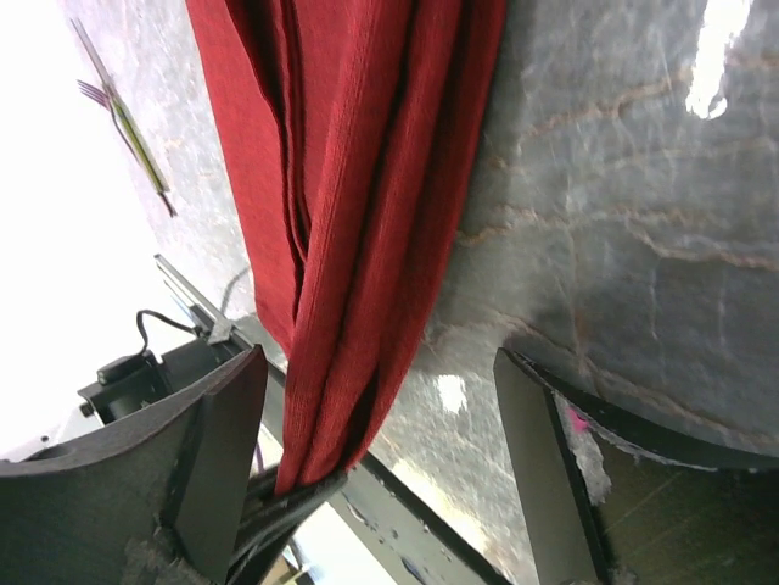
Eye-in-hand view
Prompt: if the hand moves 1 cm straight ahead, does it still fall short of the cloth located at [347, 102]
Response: Yep

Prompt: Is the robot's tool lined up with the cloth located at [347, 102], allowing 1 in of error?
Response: Nope

